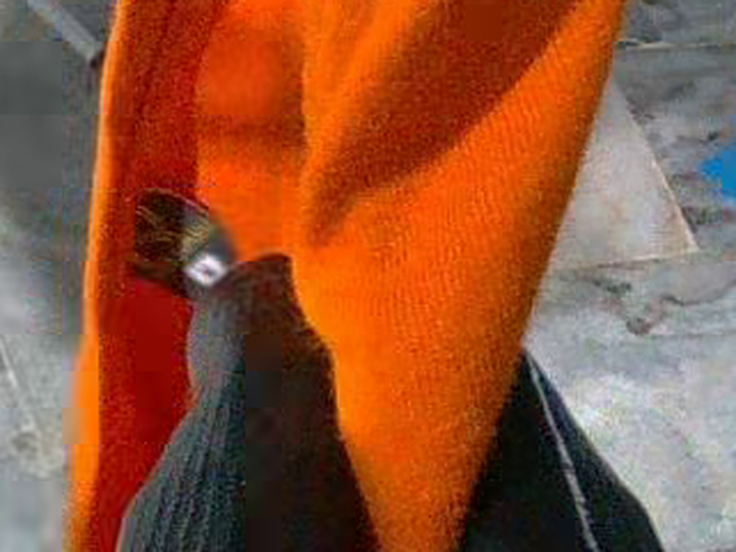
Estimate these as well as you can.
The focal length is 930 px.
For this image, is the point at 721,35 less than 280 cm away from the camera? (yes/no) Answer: yes
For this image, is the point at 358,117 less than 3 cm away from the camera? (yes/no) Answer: no
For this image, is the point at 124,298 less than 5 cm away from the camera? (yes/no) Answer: no
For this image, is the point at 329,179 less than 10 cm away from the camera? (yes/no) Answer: yes
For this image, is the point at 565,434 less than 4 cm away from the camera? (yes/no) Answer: no
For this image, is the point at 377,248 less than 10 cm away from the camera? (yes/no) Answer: yes
